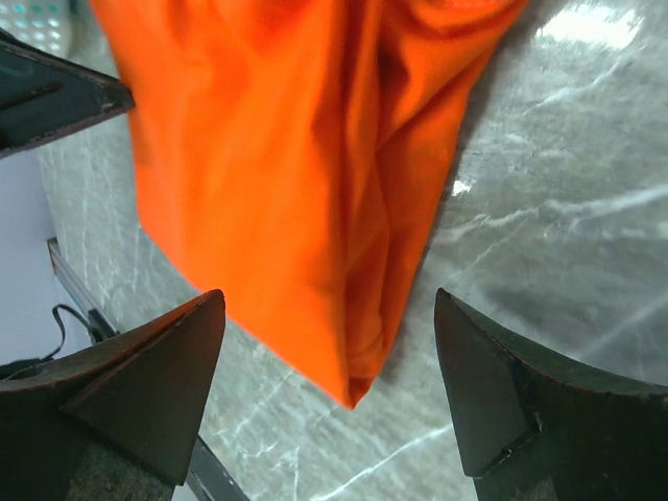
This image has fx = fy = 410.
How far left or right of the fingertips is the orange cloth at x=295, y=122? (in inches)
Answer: 0.4 inches to the left, roughly.
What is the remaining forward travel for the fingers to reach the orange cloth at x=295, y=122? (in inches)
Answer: Around 1.3 inches to go.
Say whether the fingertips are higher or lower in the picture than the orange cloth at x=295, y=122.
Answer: The fingertips are lower in the picture.
